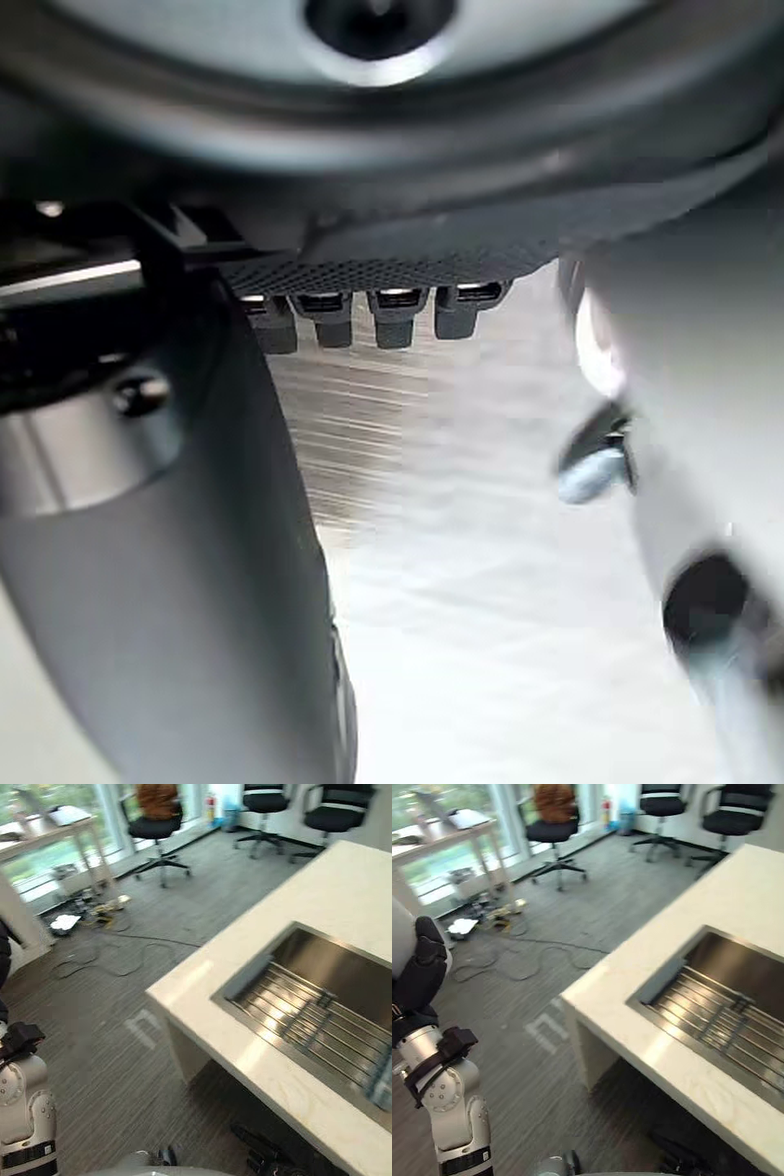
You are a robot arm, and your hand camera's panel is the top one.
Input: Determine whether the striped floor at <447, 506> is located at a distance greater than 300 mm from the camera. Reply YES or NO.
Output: YES
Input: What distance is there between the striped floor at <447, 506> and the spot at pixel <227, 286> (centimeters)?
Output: 68.4 cm
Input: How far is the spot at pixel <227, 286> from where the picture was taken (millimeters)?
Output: 65 mm
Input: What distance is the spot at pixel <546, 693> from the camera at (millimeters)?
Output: 815 mm
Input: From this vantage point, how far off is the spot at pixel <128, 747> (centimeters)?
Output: 5.7 cm
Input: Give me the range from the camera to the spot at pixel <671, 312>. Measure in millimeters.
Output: 123 mm
